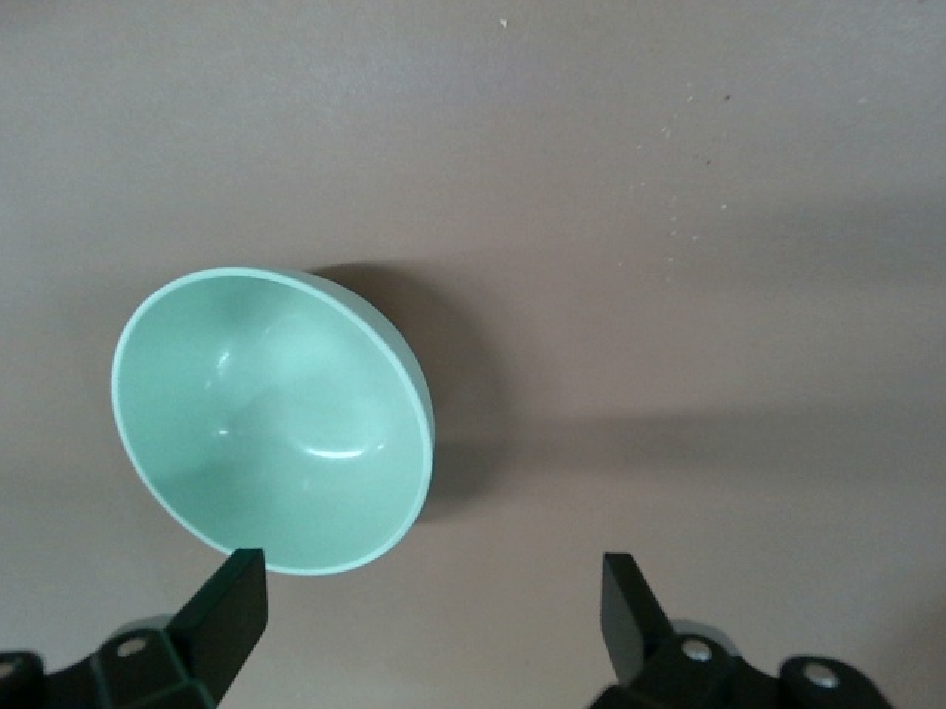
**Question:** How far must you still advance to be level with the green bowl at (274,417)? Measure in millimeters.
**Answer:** ~124 millimeters.

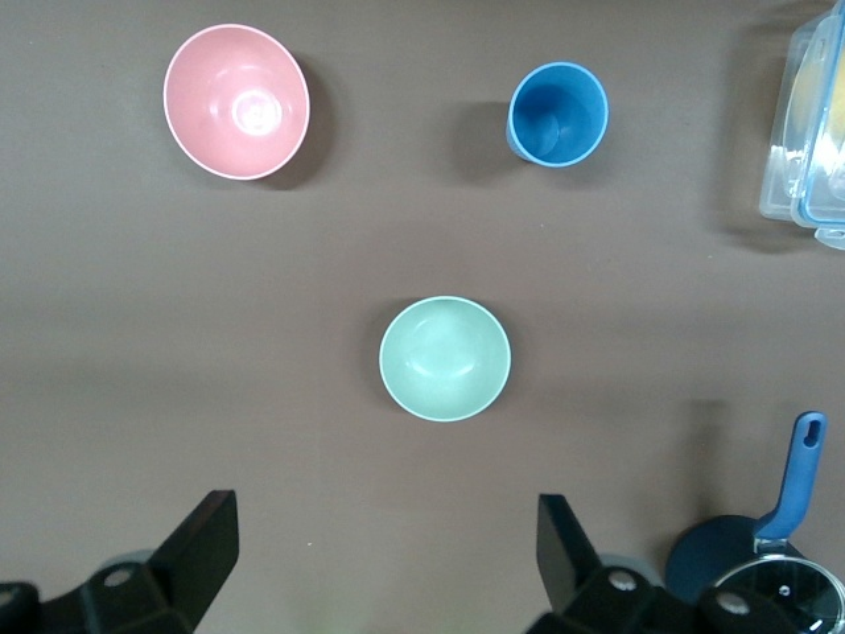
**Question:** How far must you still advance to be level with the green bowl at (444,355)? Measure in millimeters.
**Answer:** ~416 millimeters.

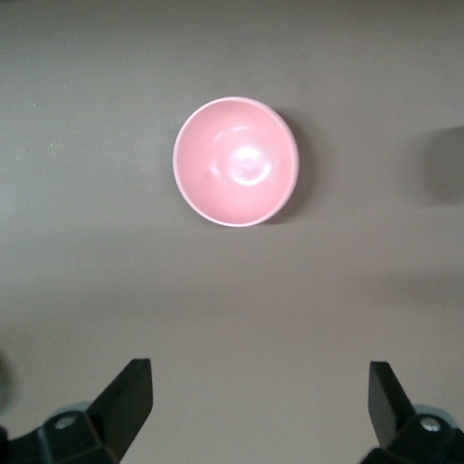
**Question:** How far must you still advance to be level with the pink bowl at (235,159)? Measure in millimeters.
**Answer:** ~290 millimeters.

